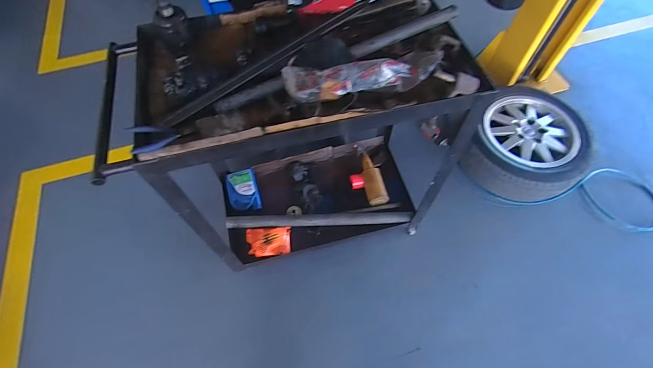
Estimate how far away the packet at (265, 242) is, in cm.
132.5
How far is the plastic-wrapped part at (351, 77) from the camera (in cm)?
75.9
